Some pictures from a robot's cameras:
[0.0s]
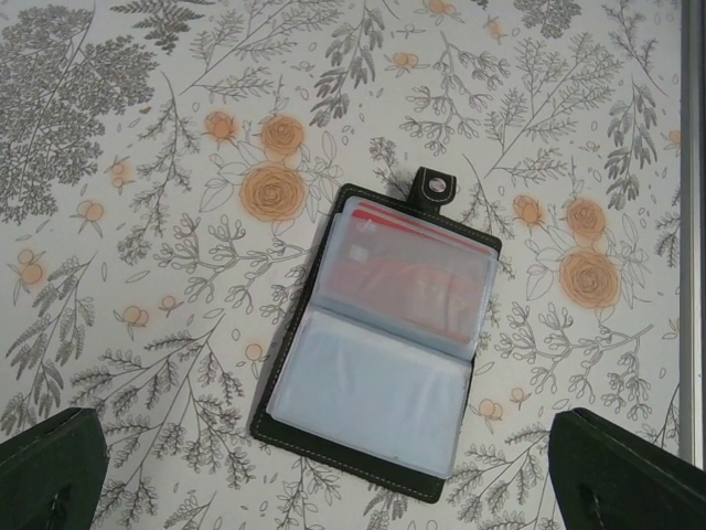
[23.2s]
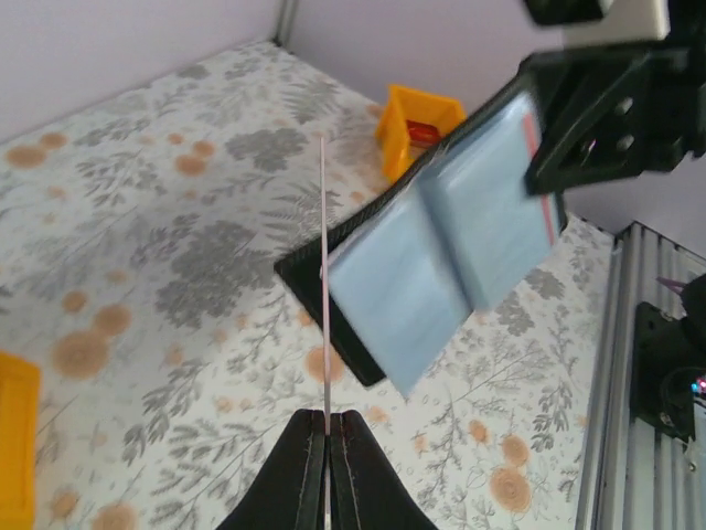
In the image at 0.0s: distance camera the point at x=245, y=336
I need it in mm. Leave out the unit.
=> 260
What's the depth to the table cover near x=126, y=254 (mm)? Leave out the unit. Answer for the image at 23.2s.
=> 469
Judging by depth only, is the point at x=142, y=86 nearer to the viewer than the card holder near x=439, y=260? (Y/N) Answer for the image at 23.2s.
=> N
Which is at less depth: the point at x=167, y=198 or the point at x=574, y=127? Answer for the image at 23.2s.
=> point at x=574, y=127
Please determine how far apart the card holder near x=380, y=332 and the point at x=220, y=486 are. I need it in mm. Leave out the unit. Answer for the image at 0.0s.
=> 114
